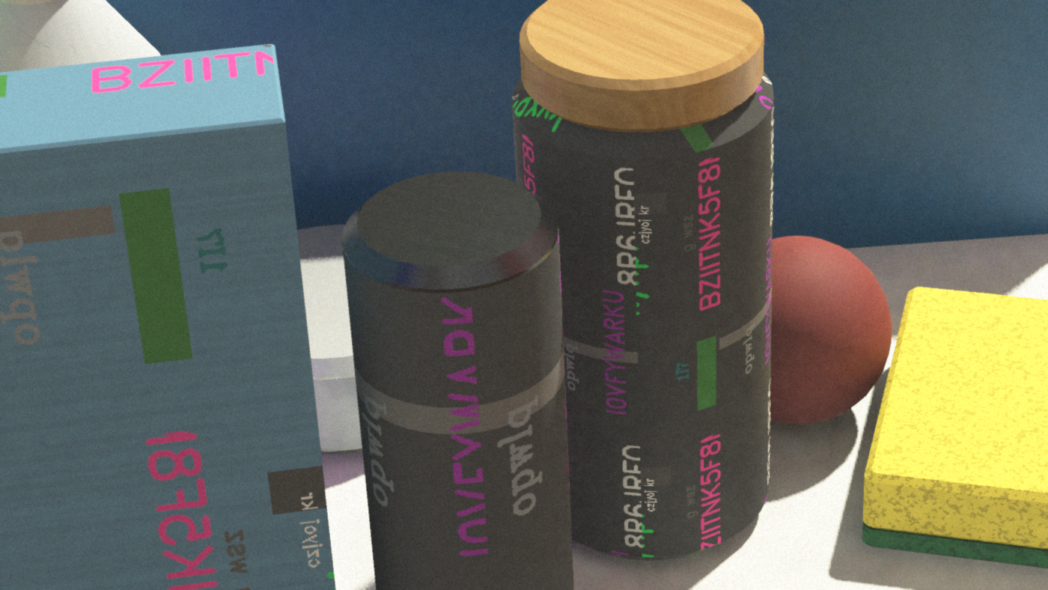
Q1. How far from the camera would you say the ball at (823, 330) is? I need it in cm.
A1. About 71.9 cm.

Q2. How far back from the lens is point (992, 148)? I need it in cm.
A2. About 82.2 cm.

Q3. Does the camera see point (910, 5) from a shorter distance than the jar at (656, 260)? True or false?
A3. False.

